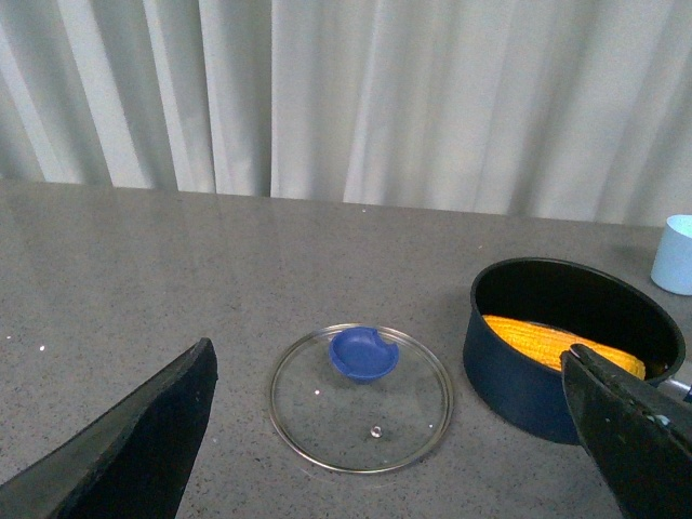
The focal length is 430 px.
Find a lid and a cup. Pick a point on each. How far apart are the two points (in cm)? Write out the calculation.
Lid: at (361, 399), depth ≈ 39.4 cm
Cup: at (671, 273), depth ≈ 53.8 cm
Gap across the image ≈ 41.2 cm
Depth gap = 53.8 - 39.4 = 14.4 cm
Total distance = sqrt(gap across the image^2 + depth gap^2) = sqrt(41.2^2 + 14.4^2) = 43.6 cm
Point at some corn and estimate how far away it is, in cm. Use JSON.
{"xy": [542, 343], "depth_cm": 41.1}
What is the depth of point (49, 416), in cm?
37.3
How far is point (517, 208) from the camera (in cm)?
73.7
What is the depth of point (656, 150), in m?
0.668
